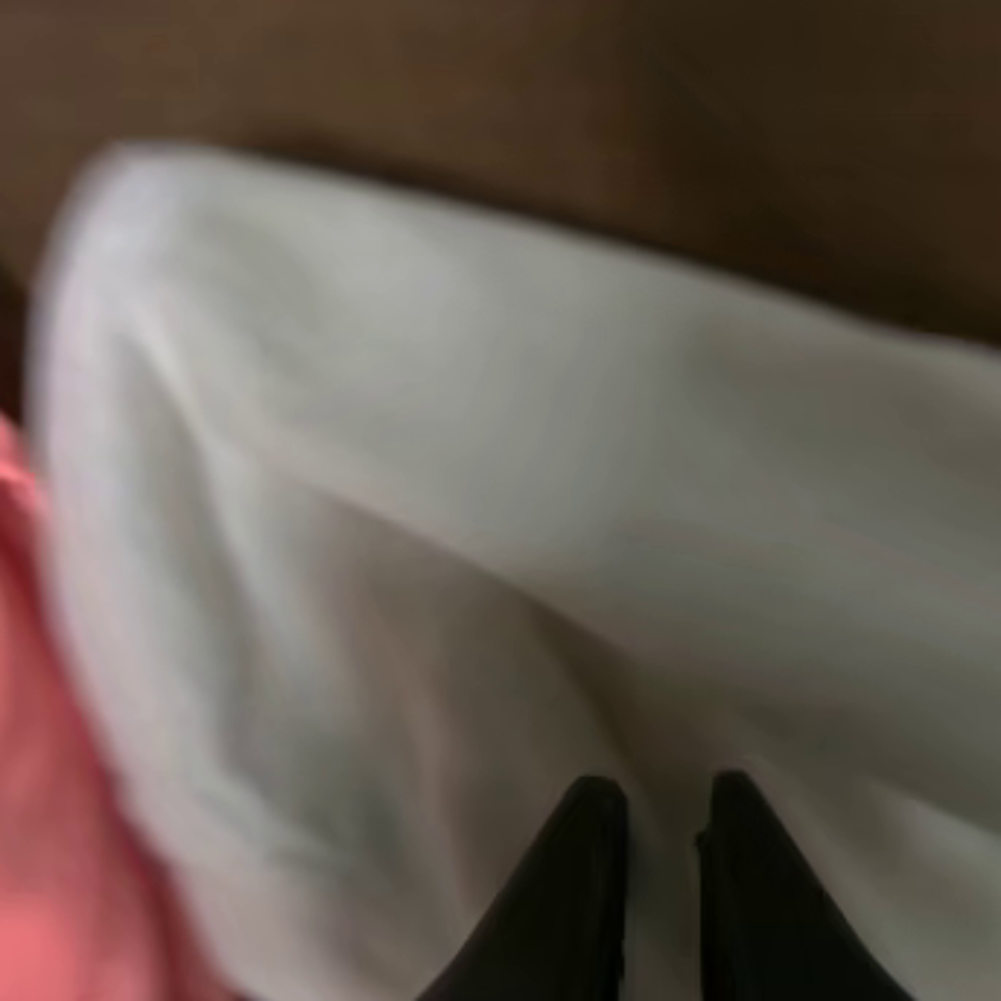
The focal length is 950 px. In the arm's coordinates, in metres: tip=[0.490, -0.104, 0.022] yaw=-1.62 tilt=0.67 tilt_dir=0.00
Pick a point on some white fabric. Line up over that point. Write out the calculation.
White fabric: pixel (535, 515)
Spot straight below the gripper: (642, 798)
Error right in the picture ~ -0.015 m
Error up in the picture ~ 0.035 m
Picture right, in the arm's axes = (cos(yaw), sin(yaw)) = (cos(-1.62), sin(-1.62)) = (-0.049, -0.999)
Picture up, in the arm's axes = (-sin(yaw), cos(yaw)) = (0.999, -0.049)
Move = error right * picture right + error up * picture up = -0.015 * (-0.049, -0.999) + 0.035 * (0.999, -0.049) = (0.036, 0.013) m
New position = tip + move = (0.490, -0.104) + (0.036, 0.013) = (0.526, -0.091) m
Distance to move = sqrt(0.036**2 + 0.013**2) = 0.038 m
Lined up already (within 0.02 m)? 0.038 >= 0.02, so no
